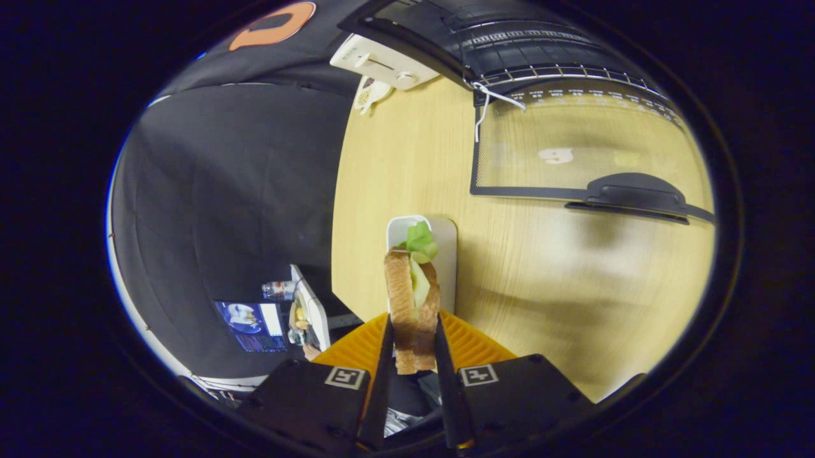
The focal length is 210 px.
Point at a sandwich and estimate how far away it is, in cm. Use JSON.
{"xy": [414, 313], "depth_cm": 11.8}
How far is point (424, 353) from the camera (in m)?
0.110
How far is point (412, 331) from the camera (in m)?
0.115
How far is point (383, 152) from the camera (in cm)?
33.3
